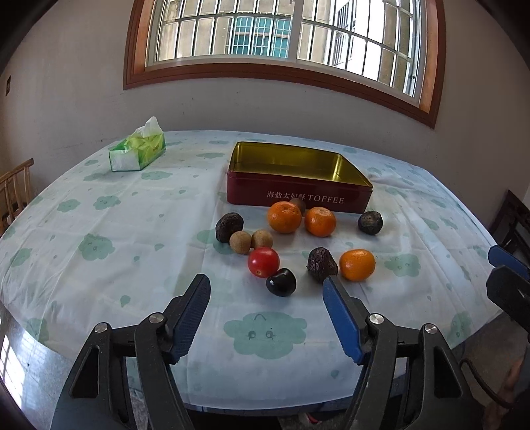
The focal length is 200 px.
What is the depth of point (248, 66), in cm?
62.3
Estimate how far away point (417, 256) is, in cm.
24.3
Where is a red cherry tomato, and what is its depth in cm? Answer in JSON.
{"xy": [264, 260], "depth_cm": 18.7}
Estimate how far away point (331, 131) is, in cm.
78.1
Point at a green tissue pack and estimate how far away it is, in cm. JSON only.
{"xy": [136, 151], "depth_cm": 35.3}
